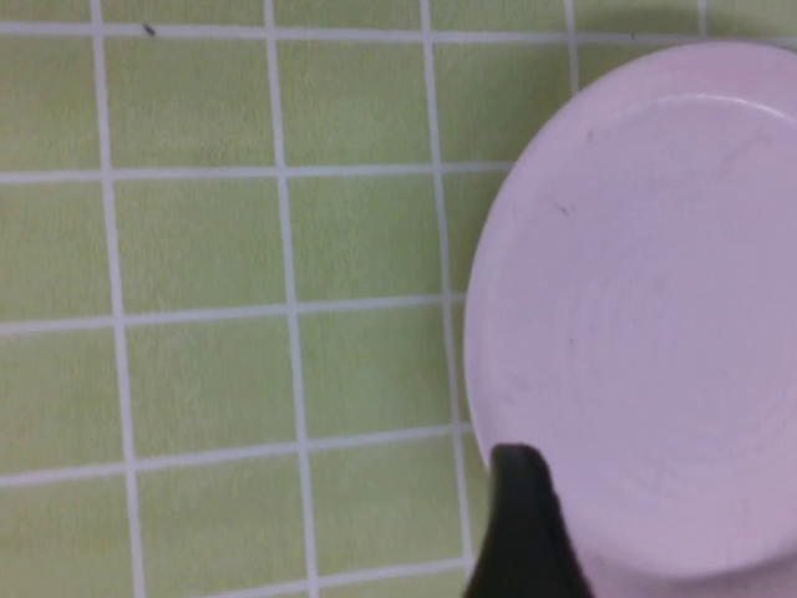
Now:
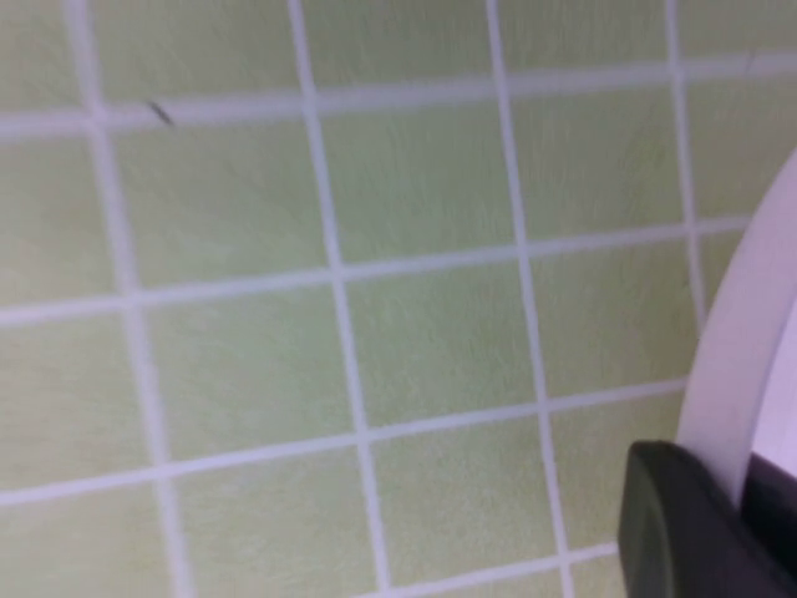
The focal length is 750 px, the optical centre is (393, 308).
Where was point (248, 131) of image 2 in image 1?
[214, 45]
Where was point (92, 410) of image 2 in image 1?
[65, 263]
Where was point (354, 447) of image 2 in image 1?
[284, 317]
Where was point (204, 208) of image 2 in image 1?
[173, 105]
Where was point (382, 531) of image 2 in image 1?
[304, 388]
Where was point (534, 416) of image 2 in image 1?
[439, 305]
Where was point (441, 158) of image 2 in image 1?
[375, 85]
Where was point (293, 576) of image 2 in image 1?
[226, 418]
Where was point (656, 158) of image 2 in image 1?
[553, 103]
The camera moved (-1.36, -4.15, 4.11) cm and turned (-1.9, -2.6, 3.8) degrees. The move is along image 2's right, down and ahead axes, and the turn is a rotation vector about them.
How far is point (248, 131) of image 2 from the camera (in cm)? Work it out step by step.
Match in image 1: (214, 45)
Lens distortion: small
With the camera's turn undone = (214, 45) rotated by (1.9, 2.6, -3.8) degrees = (230, 31)
Shift in y = 31 − 131 = -100 px
Pixels from centre = 31 − 308 = -277 px
Depth = (focal length × move down − pixels from centre × move ahead) / shift = (750 × (-4.15) − (-277) × 4.11) / (-100) = (-3112.5 − (-1138.47)) / (-100) = -1974.03 / (-100) = 19.7 cm
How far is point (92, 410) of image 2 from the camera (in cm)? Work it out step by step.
Match in image 1: (65, 263)
Lens distortion: small
With the camera's turn undone = (65, 263) rotated by (1.9, 2.6, -3.8) degrees = (101, 259)
Shift in y = 259 − 410 = -151 px
Pixels from centre = 259 − 308 = -49 px
Depth = (focal length × move down − pixels from centre × move ahead) / shift = (750 × (-4.15) − (-49) × 4.11) / (-151) = (-3112.5 − (-201.39)) / (-151) = -2911.11 / (-151) = 19.3 cm
